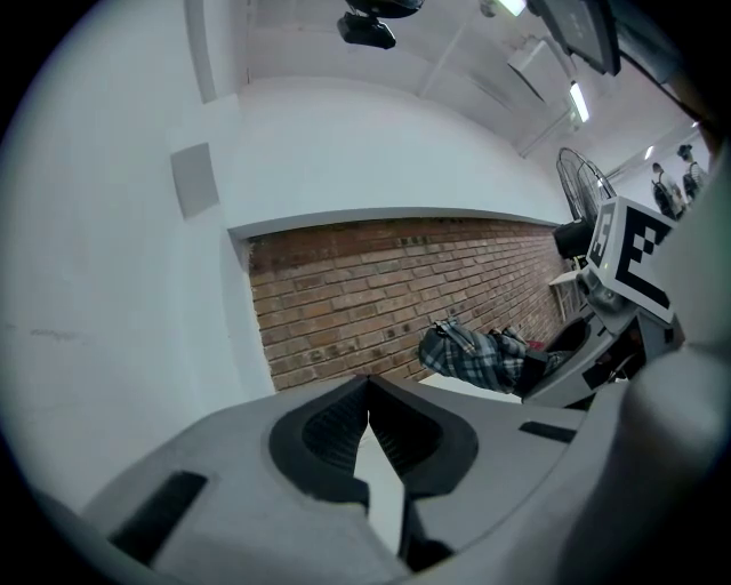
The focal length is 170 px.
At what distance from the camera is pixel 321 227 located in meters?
0.766

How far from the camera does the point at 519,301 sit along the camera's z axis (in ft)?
3.489

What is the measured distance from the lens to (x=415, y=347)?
75.7 centimetres

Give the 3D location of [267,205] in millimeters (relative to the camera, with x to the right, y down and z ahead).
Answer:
(-368, -326, 559)

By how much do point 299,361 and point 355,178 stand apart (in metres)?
0.807

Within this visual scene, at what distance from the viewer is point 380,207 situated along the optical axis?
2.273ft

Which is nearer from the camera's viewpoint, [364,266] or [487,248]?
[364,266]

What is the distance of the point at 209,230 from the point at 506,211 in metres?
1.751

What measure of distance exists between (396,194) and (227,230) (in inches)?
28.31

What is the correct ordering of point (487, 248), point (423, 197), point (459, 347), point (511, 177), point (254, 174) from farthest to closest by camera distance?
point (511, 177)
point (487, 248)
point (423, 197)
point (254, 174)
point (459, 347)

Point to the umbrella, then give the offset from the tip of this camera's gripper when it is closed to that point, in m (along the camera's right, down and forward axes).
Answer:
(478, 357), offset (0.103, 0.011, 0.036)

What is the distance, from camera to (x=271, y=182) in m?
0.577

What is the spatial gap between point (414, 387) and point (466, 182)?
1.331m

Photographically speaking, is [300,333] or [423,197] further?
[423,197]

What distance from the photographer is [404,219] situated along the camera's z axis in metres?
0.908

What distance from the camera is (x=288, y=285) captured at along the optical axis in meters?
0.674

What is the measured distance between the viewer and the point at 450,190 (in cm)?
86.2

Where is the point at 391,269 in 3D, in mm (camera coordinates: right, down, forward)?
(122, -107, 815)
